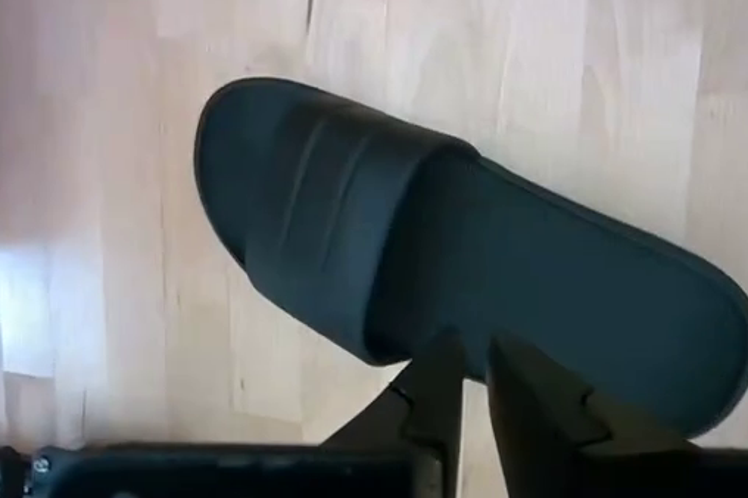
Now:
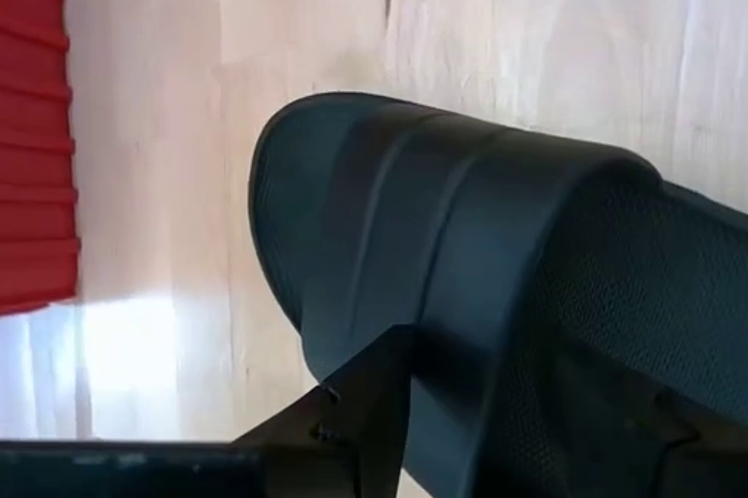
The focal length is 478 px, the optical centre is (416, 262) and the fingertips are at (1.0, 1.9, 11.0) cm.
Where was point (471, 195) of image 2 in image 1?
[368, 158]
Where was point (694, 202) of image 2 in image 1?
[497, 171]
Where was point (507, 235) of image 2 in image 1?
[387, 188]
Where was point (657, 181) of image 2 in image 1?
[476, 157]
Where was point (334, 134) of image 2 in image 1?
[269, 110]
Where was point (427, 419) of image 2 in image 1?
[329, 289]
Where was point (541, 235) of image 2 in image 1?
[404, 188]
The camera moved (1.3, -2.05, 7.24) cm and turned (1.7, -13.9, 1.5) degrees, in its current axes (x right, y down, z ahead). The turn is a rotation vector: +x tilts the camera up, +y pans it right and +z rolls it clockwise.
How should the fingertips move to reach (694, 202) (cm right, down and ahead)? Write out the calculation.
In image 1: (497, 171)
Lens distortion: small
With the camera's turn undone = (497, 171) rotated by (-1.7, 13.9, -1.5) degrees = (621, 176)
Shift in x = 621 − 694 = -73 px
Pixels from centre = 621 − 416 = 205 px
Depth = (focal length × move right − pixels from centre × move ahead) / shift = (478 × 1.3 − 205 × 7.24) / (-73) = (621.4 − 1484.2) / (-73) = -862.8 / (-73) = 11.8 cm
Right of the camera = (x − centre x) × depth / focal length = (694 − 416) × 11.8 / 478 = 6.9 cm
Down from the camera = (y − centre y) × depth / focal length = (202 − 262) × 11.8 / 478 = -1.5 cm
From the fingertips = (right, down, depth) − fingertips = (6.9, -1.5, 11.8) − (1.0, 1.9, 11.0) = (5.9, -3.4, 0.8) cm
Between the fingers? no
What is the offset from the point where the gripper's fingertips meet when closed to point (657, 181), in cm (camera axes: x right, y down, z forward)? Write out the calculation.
In image 1: (476, 157)
Lens distortion: small
With the camera's turn undone = (476, 157) rotated by (-1.7, 13.9, -1.5) degrees = (596, 163)
Shift in x = 596 − 657 = -61 px
Pixels from centre = 596 − 416 = 180 px
Depth = (focal length × move right − pixels from centre × move ahead) / shift = (478 × 1.3 − 180 × 7.24) / (-61) = (621.4 − 1303.2) / (-61) = -681.8 / (-61) = 11.2 cm
Right of the camera = (x − centre x) × depth / focal length = (657 − 416) × 11.2 / 478 = 5.6 cm
Down from the camera = (y − centre y) × depth / focal length = (181 − 262) × 11.2 / 478 = -1.9 cm
From the fingertips = (right, down, depth) − fingertips = (5.6, -1.9, 11.2) − (1.0, 1.9, 11.0) = (4.6, -3.8, 0.2) cm
Between the fingers? no
